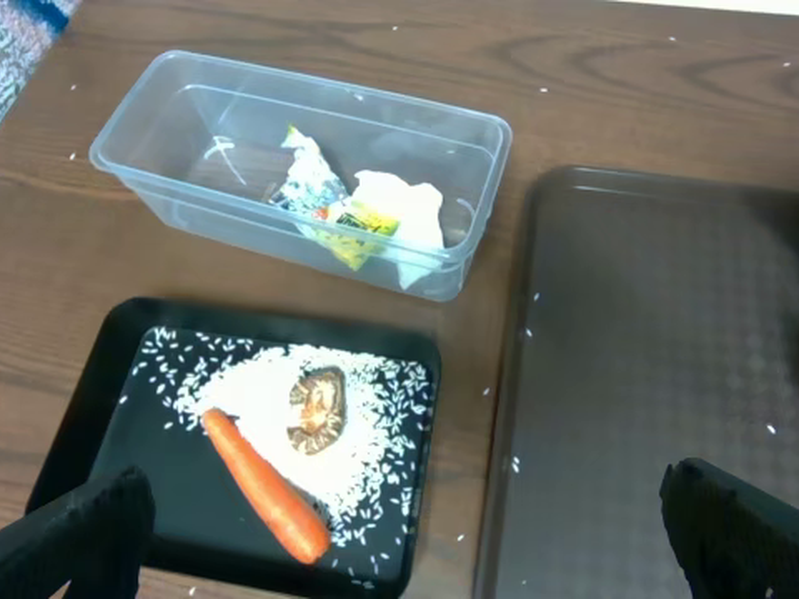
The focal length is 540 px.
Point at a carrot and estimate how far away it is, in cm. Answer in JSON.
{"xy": [288, 514], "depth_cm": 36.5}
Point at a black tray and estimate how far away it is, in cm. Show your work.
Position in the image: (213, 543)
Opposite edges: (63, 421), (425, 473)
Apparent size = √((425 − 63)² + (473 − 421)²) = 366 px
Actual size ≈ 27.0 cm
Distance from the camera = focal length × actual size / apparent size = 540 × 27.0 / 366 = 39.8 cm
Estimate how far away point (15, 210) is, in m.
0.527
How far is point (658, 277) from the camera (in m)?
0.450
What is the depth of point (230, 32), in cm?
61.9
